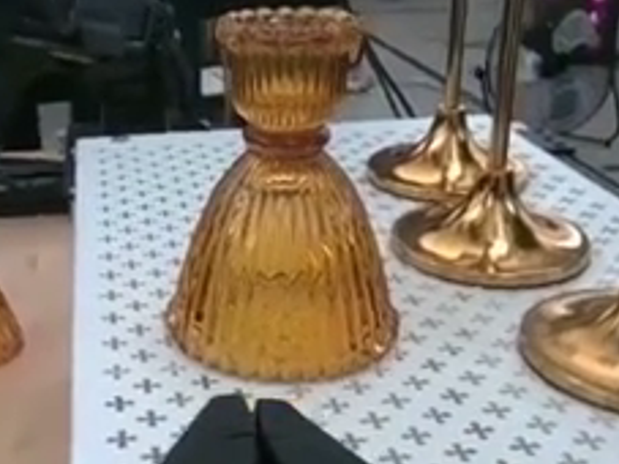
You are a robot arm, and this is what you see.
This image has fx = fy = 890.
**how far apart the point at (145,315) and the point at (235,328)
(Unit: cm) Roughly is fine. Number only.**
4

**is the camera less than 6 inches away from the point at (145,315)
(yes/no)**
no

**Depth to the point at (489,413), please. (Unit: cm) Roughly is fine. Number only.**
23

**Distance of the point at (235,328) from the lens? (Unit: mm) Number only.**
241

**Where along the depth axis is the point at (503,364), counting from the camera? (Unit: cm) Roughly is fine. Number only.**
25

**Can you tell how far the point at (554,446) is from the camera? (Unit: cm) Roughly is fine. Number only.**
22

